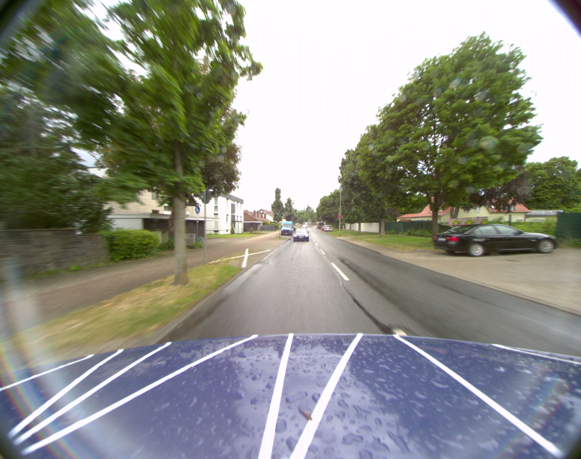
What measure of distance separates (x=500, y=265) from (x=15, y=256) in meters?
15.7

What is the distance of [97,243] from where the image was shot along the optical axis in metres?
7.83

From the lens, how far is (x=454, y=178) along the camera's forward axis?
32.8ft

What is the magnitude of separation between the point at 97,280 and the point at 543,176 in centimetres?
7121

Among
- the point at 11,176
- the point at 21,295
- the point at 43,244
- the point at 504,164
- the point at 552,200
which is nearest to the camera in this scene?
the point at 21,295

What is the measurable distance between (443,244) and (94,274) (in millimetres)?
14119

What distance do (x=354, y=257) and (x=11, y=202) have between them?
13.5 meters

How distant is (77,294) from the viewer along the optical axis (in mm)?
4887

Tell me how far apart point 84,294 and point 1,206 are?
14.1 ft

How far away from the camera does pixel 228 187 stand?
58.3 feet

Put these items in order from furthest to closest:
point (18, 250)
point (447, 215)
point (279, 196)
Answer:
point (447, 215) > point (279, 196) > point (18, 250)

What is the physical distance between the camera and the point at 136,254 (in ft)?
30.0

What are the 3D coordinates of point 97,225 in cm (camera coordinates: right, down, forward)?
(-784, -25, 824)

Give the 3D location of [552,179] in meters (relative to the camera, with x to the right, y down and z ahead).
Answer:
(56.24, -11.20, 43.96)

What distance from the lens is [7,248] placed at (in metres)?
5.31

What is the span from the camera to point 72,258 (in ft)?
22.5

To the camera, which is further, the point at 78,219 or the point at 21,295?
the point at 78,219

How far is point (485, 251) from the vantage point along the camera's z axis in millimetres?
8932

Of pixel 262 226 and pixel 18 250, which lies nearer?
pixel 18 250

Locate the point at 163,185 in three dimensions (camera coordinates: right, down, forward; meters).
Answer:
(-2.71, -0.98, 4.32)

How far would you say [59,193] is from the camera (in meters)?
6.86

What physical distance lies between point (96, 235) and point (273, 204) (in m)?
20.2
